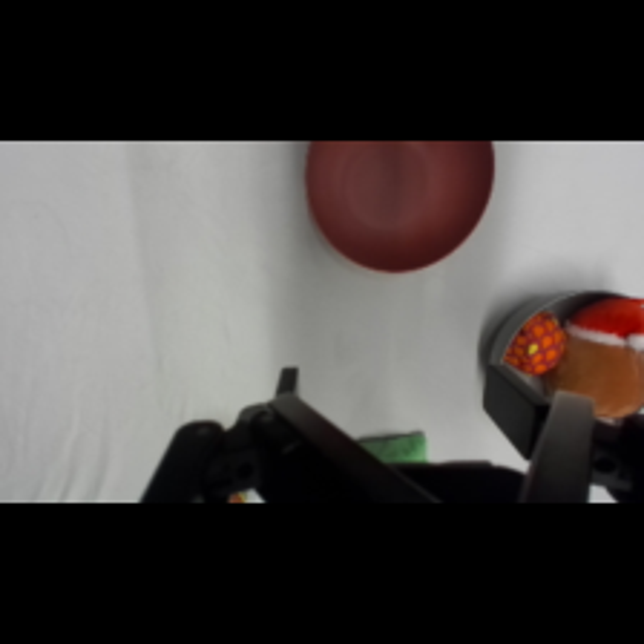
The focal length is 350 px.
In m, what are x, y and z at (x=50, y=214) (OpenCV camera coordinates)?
(-0.294, -0.121, 0.375)

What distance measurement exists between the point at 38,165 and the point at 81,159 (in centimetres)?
4.5

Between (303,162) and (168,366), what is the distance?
0.932 feet

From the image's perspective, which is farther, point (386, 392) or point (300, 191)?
point (386, 392)

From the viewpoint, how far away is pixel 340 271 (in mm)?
399

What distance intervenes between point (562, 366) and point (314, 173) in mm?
323

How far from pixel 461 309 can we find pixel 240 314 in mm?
262

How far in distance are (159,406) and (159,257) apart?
186 millimetres

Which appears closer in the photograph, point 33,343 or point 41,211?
point 41,211

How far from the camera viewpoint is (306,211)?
381mm

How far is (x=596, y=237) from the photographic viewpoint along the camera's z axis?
1.307ft

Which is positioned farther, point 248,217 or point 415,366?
point 415,366

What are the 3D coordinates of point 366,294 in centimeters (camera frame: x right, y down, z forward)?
(5.1, -3.7, 40.7)

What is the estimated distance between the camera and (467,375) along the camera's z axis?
0.438 metres

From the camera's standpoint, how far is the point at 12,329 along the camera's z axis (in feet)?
1.328

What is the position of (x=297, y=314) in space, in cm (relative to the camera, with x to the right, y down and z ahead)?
(-3.0, -1.4, 41.0)

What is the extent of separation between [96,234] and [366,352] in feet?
1.092

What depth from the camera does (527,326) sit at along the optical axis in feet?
1.193

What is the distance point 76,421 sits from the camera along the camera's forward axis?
0.436m

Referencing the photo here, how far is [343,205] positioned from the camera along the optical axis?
0.373m

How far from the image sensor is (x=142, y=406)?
0.435m
